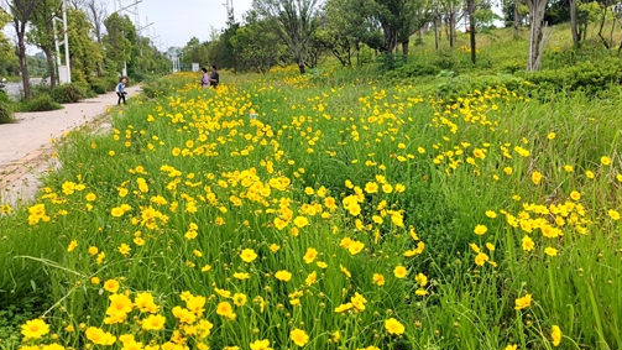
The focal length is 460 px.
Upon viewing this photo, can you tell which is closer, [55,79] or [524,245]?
[524,245]

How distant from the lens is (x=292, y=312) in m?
1.90

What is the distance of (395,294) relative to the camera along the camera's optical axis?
204cm

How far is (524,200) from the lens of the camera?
9.51 ft

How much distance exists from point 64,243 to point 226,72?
3214 centimetres

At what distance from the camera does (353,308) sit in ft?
5.45

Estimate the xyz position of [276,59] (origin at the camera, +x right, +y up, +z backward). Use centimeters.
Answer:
(-205, 693, -2782)

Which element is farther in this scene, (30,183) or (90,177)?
(30,183)

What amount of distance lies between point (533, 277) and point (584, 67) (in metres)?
7.34

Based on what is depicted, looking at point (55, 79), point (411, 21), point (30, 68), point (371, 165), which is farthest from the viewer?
point (30, 68)

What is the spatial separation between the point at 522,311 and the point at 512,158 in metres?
1.72

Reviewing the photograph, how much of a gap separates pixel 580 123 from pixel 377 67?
41.4 feet

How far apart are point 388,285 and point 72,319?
4.02 feet

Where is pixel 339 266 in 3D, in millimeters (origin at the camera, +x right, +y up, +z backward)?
(122, -385, -1934)

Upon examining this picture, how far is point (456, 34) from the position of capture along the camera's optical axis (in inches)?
1018

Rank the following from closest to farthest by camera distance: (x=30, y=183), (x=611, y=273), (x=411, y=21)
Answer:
(x=611, y=273), (x=30, y=183), (x=411, y=21)

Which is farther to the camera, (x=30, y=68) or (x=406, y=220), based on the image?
(x=30, y=68)

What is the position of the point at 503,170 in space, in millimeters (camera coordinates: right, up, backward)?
(1367, 35, -3188)

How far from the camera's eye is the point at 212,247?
2314mm

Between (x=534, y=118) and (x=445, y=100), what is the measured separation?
2.37 metres

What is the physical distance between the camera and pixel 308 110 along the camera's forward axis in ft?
20.0

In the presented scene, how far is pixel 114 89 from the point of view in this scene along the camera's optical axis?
29956 millimetres

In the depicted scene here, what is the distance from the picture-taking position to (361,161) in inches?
144
